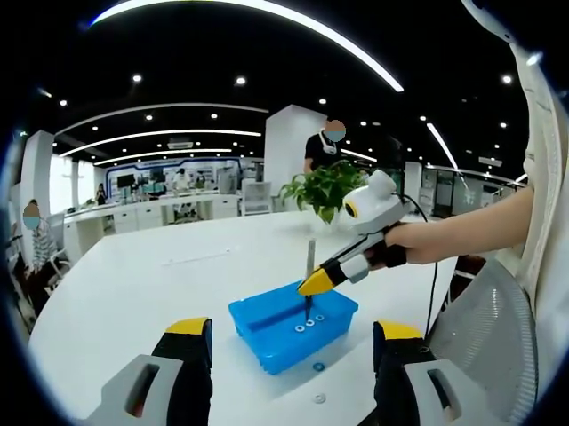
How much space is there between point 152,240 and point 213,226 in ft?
1.14

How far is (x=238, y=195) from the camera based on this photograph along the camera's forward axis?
2851 mm

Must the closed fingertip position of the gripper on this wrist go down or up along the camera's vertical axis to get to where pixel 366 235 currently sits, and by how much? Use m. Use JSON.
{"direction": "up", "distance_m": 0.052}

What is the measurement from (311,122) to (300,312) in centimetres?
349.7

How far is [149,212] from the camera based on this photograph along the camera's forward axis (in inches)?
76.84

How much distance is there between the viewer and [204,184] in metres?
4.68

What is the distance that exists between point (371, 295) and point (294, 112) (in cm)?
337.0

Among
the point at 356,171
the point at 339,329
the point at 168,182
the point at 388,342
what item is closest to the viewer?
the point at 388,342

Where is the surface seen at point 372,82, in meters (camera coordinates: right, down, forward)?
(1.155, -2.223, 1.971)

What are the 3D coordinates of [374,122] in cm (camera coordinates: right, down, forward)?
(172.6, -239.1, 332.9)

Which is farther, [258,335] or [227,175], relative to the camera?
[227,175]

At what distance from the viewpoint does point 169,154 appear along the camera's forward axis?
420.8 centimetres

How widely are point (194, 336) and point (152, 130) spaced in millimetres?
5444

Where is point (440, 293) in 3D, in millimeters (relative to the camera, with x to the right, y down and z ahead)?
(363, 155, 348)

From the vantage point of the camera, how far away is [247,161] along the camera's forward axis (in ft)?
16.09

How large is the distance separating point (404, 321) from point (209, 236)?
770 millimetres

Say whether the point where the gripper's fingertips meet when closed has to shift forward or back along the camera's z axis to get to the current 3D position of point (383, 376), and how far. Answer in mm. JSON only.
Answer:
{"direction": "back", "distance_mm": 55}

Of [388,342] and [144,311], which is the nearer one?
[388,342]

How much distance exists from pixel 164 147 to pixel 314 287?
19.655 ft

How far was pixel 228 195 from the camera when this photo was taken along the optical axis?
2674 mm

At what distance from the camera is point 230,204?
106.13 inches

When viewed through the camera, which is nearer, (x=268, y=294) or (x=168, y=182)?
(x=268, y=294)

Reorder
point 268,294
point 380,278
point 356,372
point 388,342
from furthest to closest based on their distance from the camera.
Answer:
point 380,278 > point 268,294 > point 356,372 > point 388,342

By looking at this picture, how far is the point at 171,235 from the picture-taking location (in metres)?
0.74

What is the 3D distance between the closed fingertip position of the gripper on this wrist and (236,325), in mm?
155

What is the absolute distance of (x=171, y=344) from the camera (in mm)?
60

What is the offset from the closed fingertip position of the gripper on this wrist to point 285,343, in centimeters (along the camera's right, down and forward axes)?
(-1.8, 11.0, 12.9)
